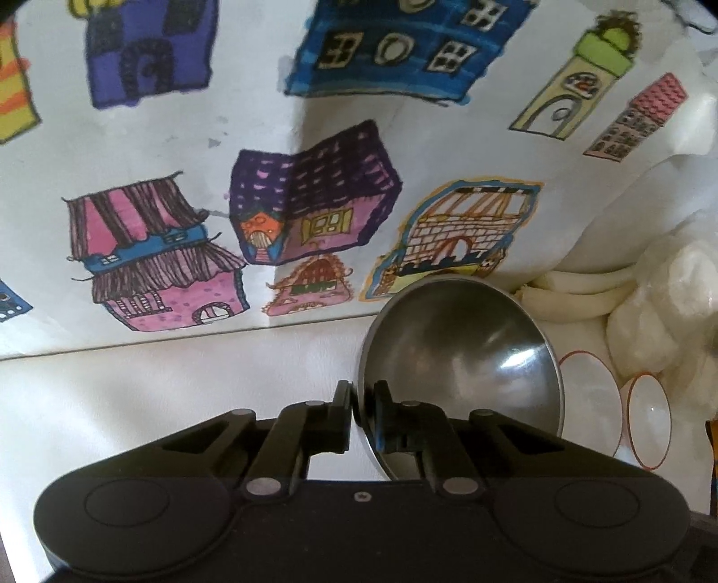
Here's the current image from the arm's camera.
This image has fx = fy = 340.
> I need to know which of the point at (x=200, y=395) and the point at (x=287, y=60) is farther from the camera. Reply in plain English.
Farther: the point at (x=200, y=395)
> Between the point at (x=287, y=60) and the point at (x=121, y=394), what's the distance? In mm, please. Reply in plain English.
It comes to 189 mm.
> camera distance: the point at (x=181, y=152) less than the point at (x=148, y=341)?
Yes
